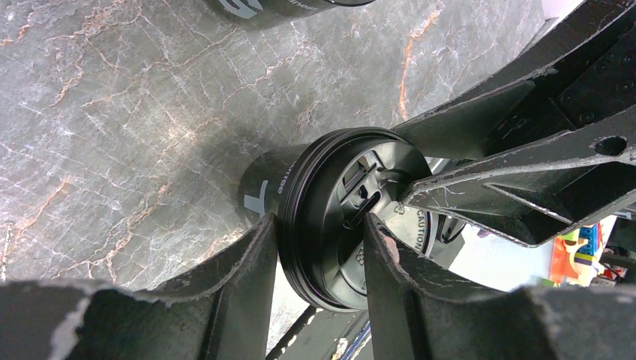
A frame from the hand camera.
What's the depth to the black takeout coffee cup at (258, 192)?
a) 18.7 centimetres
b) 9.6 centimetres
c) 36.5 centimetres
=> a)
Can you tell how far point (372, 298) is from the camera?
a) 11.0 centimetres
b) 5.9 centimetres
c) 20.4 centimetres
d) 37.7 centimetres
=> a)
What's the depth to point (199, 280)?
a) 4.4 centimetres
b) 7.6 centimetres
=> b)
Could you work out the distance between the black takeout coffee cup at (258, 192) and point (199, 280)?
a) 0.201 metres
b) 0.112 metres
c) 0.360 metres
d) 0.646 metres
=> b)
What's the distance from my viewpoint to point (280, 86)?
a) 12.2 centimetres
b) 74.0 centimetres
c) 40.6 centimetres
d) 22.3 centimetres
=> d)
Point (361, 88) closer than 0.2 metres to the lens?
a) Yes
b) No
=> b)
